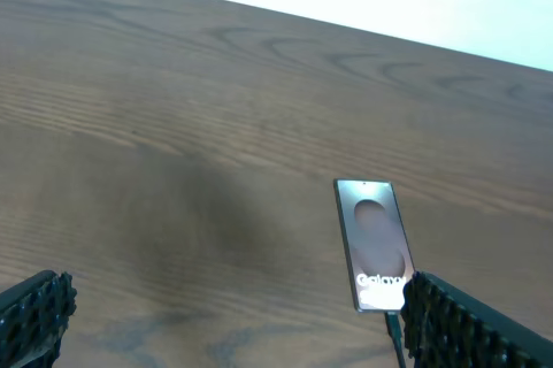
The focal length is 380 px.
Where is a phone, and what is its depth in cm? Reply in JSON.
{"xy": [375, 237], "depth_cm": 44.7}
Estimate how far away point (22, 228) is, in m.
0.386
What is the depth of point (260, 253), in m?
0.413
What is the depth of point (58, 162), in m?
0.435
